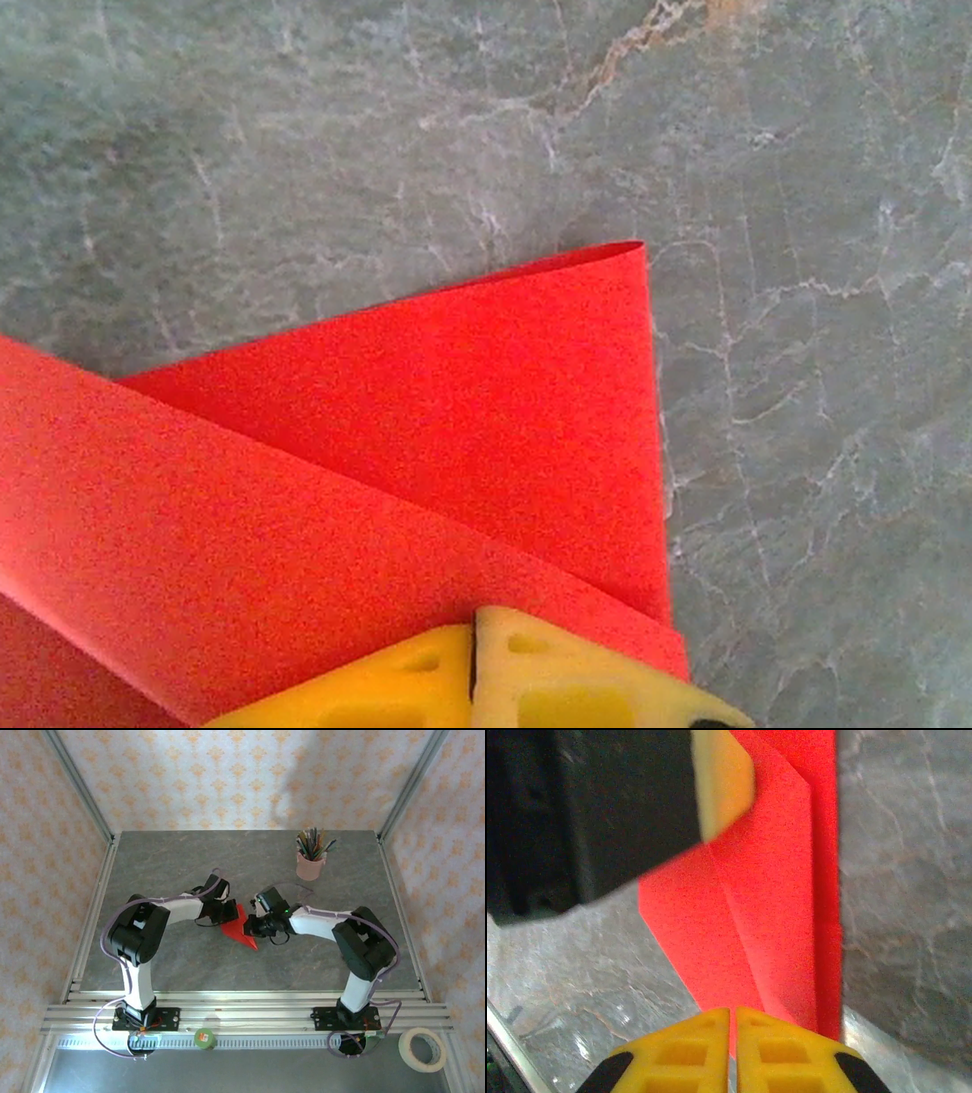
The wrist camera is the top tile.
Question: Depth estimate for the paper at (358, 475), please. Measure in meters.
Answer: approximately 0.078 metres

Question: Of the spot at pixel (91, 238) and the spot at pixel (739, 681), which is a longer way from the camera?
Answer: the spot at pixel (739, 681)

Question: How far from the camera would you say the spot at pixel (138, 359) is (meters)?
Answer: approximately 0.065 metres

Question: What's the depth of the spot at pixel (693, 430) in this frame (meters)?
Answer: approximately 0.108 metres

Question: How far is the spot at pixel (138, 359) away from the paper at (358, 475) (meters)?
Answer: approximately 0.026 metres

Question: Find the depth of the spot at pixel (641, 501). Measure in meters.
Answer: approximately 0.100 metres

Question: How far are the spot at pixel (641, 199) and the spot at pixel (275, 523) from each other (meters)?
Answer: approximately 0.061 metres

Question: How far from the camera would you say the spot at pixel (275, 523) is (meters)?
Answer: approximately 0.072 metres

